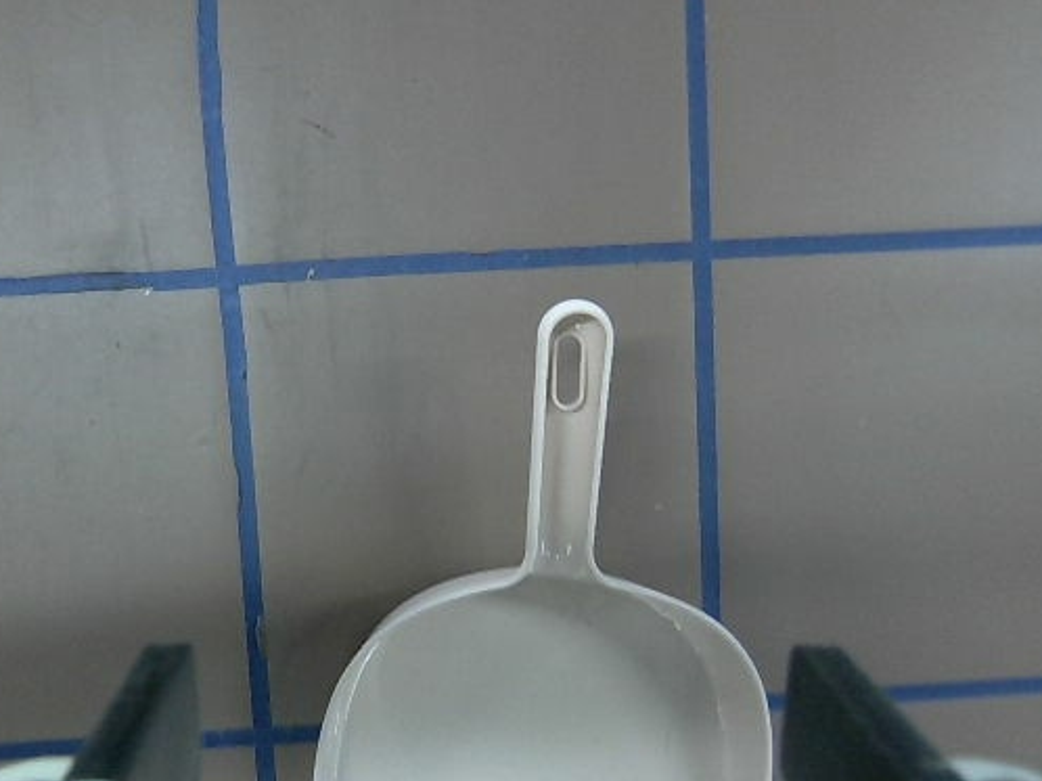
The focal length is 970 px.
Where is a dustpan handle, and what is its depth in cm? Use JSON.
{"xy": [574, 361], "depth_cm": 48.4}
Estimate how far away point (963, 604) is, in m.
0.494
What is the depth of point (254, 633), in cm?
49.1
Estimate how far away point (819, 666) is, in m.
0.131
